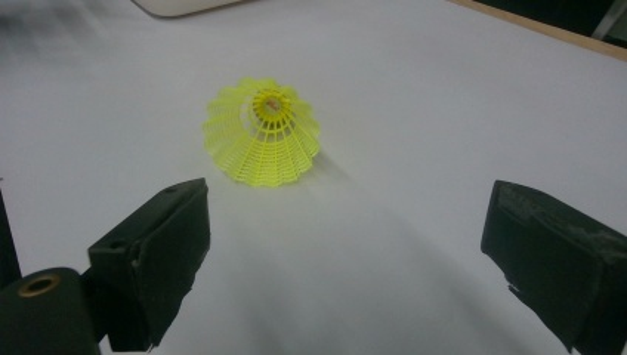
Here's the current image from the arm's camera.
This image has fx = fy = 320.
Prompt: How far does the shuttlecock located at (263, 133) lie from the point of view of this shot? No need to be exact.
Response: 8 inches

Prompt: how far past pixel (173, 222) is pixel (509, 327), depth-wise
No need to be exact.
Response: 3 inches

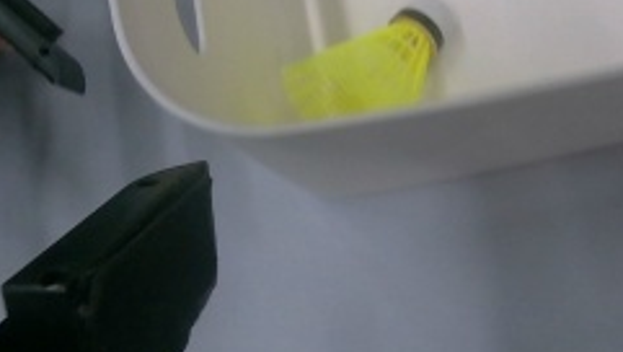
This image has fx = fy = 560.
Prompt: How far does pixel (438, 112) lie from the point of view of this shot? No need to be exact.
Response: 5 inches

Prompt: how far past the yellow shuttlecock located at (368, 66) is pixel (81, 148), depth-wise
No need to be exact.
Response: 2 inches

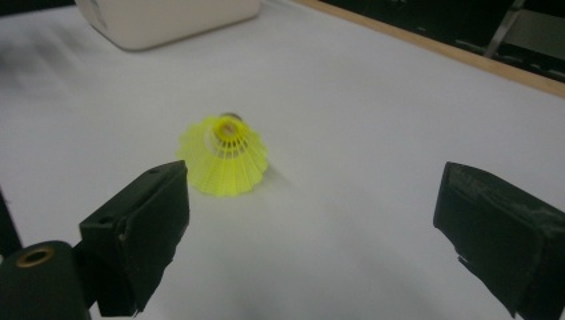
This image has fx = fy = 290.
Prompt: How far does pixel (405, 258) lie from the point of view of this shot? No need to be exact.
Response: 8 inches

